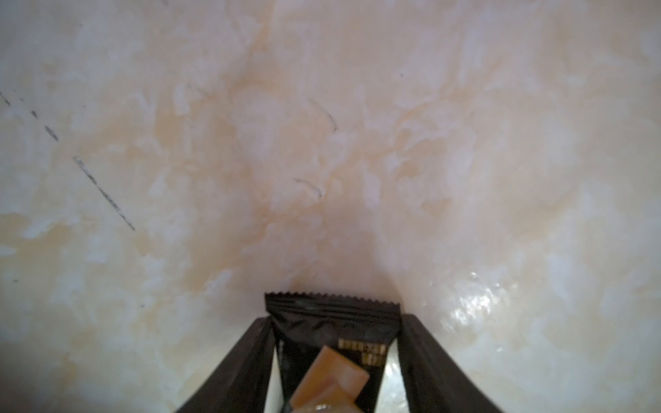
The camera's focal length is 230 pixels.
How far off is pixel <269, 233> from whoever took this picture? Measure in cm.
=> 10.4
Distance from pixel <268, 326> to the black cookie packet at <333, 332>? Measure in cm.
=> 2.4
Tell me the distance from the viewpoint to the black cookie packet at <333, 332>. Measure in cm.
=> 8.5
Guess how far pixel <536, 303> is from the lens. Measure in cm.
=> 9.6
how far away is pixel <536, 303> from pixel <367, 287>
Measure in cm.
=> 7.0
